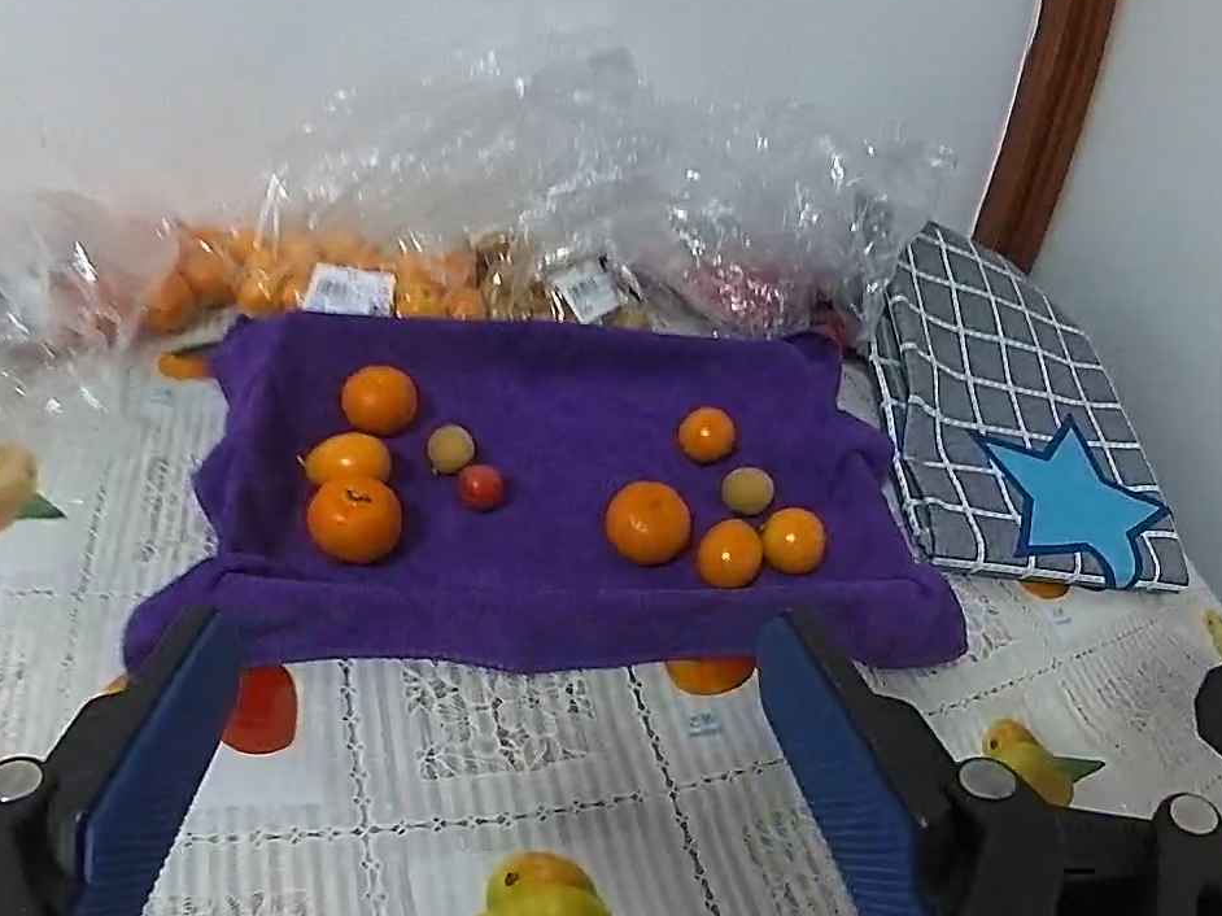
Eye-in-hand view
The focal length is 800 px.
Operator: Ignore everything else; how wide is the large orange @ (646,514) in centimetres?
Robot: 4.1 centimetres.
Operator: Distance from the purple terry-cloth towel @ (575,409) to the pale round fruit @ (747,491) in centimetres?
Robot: 11.8 centimetres.
